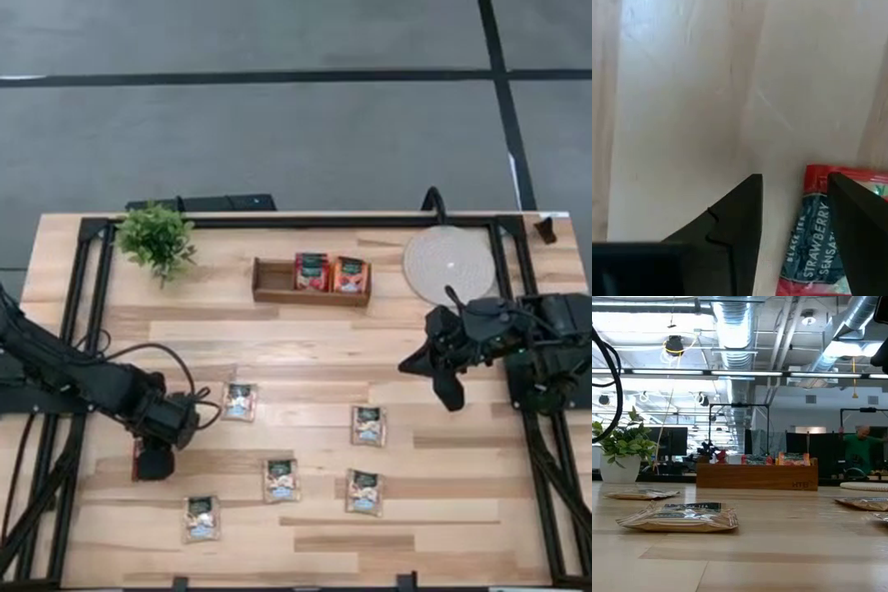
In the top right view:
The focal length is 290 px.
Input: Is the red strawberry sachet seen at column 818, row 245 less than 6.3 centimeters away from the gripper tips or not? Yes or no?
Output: yes
